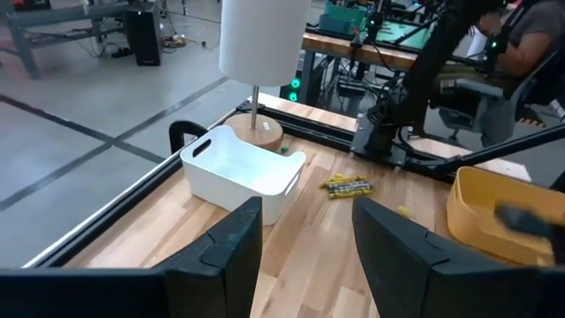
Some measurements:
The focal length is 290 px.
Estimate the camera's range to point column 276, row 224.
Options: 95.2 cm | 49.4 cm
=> 49.4 cm
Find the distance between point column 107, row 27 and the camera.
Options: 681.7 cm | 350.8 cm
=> 350.8 cm
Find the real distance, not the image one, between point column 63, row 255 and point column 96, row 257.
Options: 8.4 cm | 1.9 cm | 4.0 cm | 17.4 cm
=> 4.0 cm
